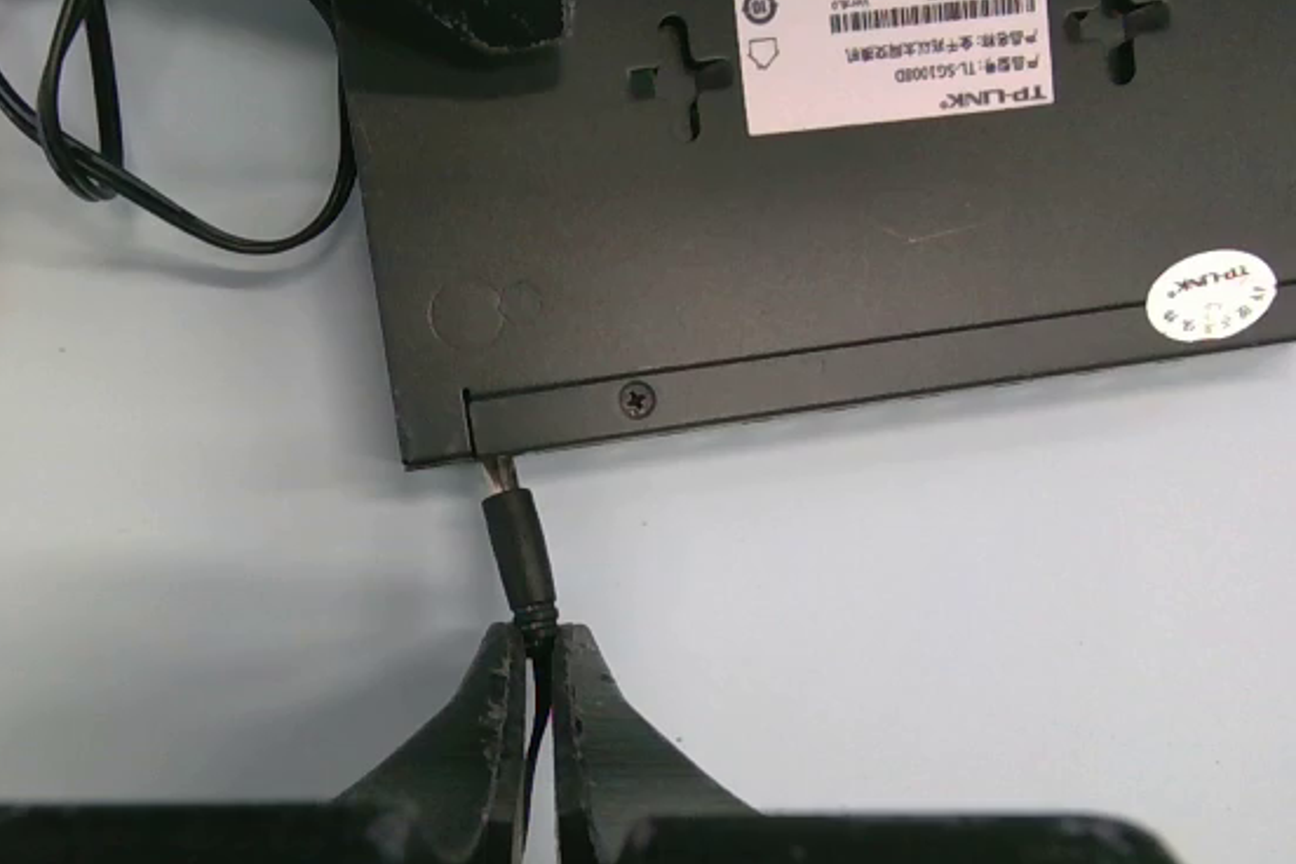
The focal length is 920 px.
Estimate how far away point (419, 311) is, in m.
0.132
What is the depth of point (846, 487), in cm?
15.8
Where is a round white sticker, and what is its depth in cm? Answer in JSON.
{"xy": [1215, 294], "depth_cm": 13.7}
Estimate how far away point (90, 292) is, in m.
0.151
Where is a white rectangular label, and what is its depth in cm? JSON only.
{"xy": [844, 48], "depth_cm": 13.1}
